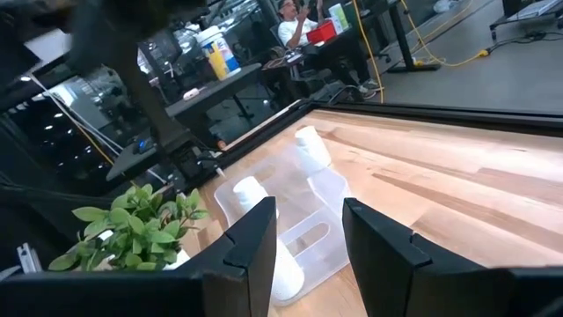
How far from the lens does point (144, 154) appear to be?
1.166m

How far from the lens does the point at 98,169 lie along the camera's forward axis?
3.327 metres

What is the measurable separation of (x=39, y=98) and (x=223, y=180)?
11.342ft

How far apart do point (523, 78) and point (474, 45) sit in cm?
115.8

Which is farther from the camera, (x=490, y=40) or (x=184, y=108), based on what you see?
(x=490, y=40)

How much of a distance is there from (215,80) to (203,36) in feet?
0.669

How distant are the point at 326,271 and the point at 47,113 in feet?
12.699

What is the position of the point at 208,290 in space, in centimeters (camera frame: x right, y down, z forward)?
(-1.0, 1.8, 3.8)

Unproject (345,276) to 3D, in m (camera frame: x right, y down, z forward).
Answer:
(0.059, 0.119, 0.285)

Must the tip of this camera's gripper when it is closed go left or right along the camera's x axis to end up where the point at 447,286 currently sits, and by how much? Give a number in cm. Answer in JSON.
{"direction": "right", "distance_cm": 1.7}

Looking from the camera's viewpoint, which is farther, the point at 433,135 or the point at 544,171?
the point at 433,135

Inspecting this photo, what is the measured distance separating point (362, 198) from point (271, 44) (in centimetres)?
350.4

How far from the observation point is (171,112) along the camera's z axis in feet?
4.024

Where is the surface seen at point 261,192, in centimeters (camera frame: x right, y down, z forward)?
(-3.6, 4.9, 40.4)

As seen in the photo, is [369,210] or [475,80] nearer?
[369,210]

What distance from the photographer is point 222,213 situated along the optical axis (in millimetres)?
530

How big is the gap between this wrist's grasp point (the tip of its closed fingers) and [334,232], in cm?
18.1

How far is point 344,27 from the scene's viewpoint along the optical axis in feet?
8.186

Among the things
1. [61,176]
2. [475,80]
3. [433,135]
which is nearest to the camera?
[433,135]

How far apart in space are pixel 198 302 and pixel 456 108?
0.475 meters

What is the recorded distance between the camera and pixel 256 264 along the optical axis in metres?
0.066

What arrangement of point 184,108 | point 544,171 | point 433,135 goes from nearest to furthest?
1. point 544,171
2. point 433,135
3. point 184,108

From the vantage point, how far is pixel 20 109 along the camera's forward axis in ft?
9.712

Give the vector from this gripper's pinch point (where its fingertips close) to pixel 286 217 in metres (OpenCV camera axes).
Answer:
(-0.012, 0.069, 0.312)

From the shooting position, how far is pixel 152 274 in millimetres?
34

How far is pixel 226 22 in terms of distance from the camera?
133.10 inches

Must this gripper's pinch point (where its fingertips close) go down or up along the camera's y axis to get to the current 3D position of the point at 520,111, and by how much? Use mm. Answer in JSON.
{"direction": "up", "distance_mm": 77}
